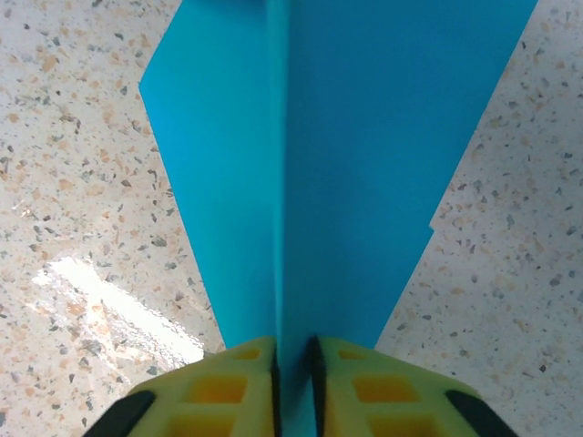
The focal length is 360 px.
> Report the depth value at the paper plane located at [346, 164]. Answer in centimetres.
10.9 cm
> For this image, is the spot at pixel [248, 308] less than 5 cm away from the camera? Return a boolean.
false
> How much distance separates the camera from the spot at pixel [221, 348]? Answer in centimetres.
10.9 cm
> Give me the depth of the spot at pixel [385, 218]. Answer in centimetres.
11.0 cm
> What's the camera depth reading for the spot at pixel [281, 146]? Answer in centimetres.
10.9 cm
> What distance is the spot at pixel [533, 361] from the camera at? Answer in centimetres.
11.0 cm
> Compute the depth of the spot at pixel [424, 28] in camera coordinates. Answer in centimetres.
10.9 cm
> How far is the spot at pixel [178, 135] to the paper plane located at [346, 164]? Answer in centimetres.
5.2 cm
